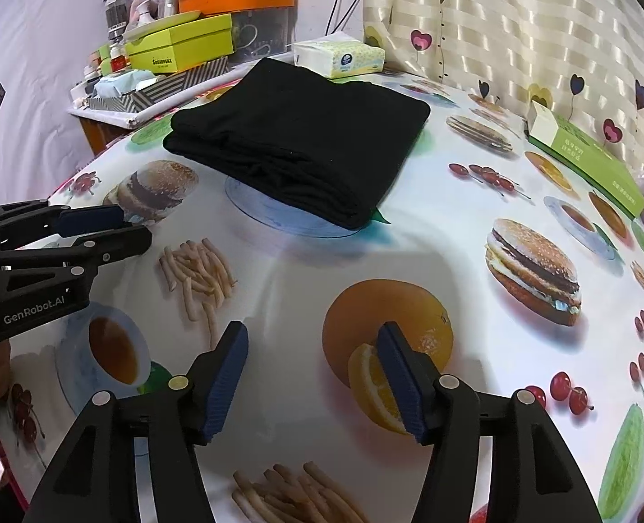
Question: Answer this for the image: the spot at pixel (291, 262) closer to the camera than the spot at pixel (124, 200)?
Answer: yes

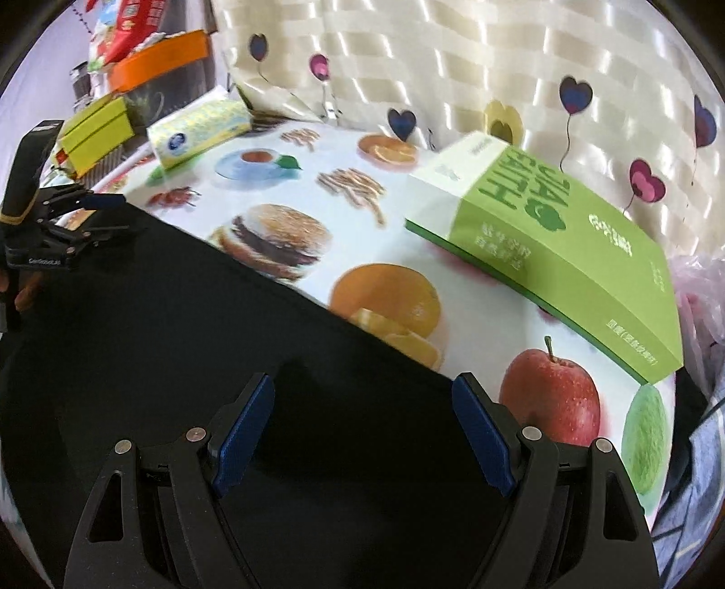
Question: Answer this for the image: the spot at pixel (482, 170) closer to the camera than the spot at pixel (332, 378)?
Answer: no

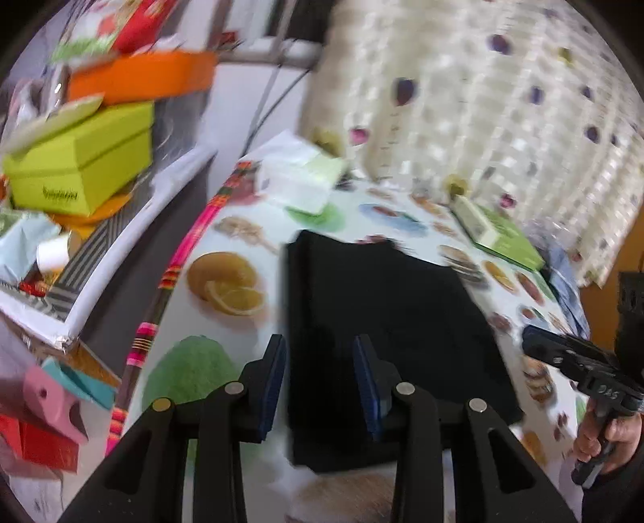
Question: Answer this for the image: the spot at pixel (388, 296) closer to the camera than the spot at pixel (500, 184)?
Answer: yes

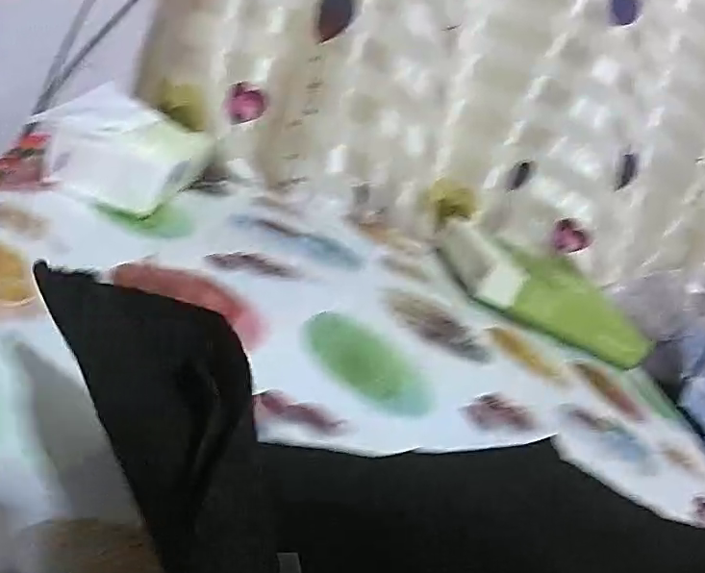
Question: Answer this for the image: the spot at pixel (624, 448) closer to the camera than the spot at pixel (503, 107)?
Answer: yes

